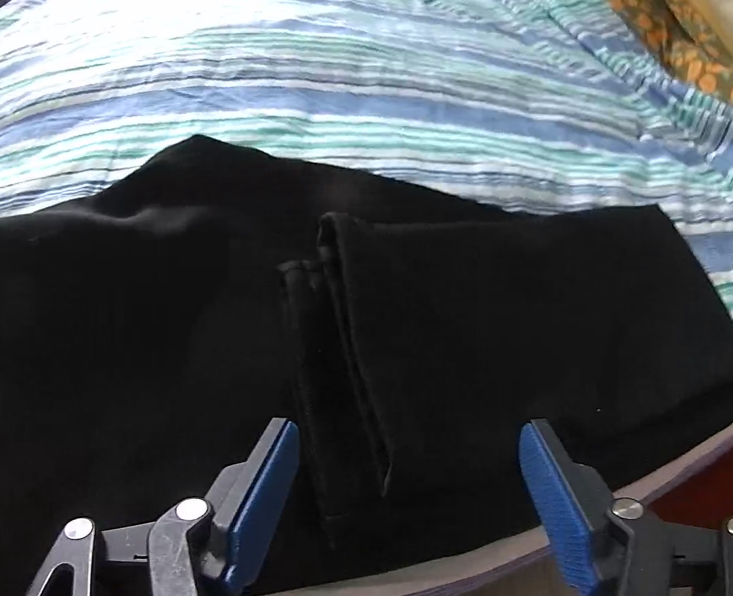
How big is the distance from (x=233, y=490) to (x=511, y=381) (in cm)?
14.4

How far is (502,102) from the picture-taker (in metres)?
0.444

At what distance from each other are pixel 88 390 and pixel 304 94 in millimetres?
320

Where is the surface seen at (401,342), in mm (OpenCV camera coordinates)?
(15, 19, 178)

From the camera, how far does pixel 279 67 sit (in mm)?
386

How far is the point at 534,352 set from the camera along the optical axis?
0.648 ft

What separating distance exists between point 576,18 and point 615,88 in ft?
1.044

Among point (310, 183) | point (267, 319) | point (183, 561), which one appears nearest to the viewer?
point (183, 561)

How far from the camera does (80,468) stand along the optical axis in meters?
0.136

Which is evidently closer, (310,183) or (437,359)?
(437,359)

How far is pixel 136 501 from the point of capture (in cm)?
13.6

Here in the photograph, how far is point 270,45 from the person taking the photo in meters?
0.414

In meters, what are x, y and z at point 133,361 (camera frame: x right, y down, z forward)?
(-0.107, 0.027, 0.169)

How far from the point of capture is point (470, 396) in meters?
0.175

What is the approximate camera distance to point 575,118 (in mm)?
465

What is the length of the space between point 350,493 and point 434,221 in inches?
6.47

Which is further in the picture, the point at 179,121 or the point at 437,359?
the point at 179,121

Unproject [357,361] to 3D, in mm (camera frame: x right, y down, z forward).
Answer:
(-4, 26, 169)

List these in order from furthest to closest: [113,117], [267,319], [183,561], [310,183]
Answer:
[113,117] → [310,183] → [267,319] → [183,561]

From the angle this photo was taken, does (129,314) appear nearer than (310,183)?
Yes

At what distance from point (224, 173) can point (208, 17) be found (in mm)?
431

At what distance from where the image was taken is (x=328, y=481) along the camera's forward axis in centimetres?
15.2

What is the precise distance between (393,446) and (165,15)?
66.0 centimetres
